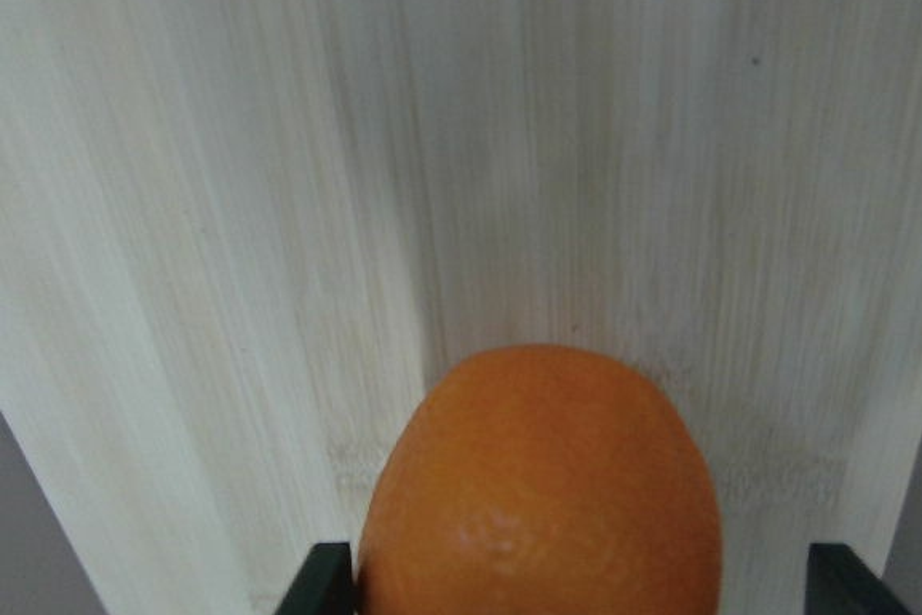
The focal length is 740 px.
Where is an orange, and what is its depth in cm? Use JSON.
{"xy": [540, 542], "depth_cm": 11.7}
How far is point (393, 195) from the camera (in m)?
0.153
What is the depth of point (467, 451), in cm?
13.0
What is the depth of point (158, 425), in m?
0.193
